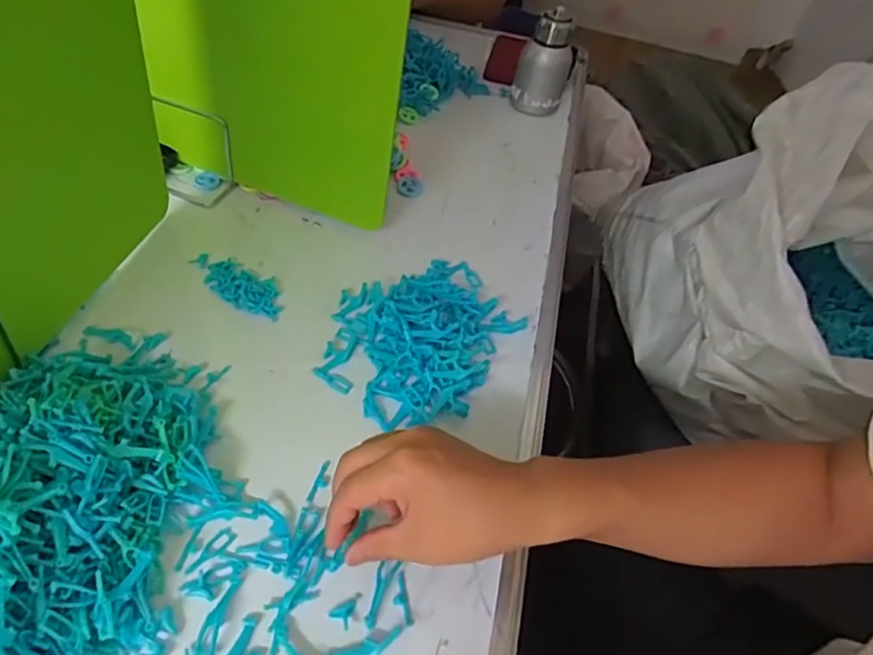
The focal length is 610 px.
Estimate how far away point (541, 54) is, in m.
0.812
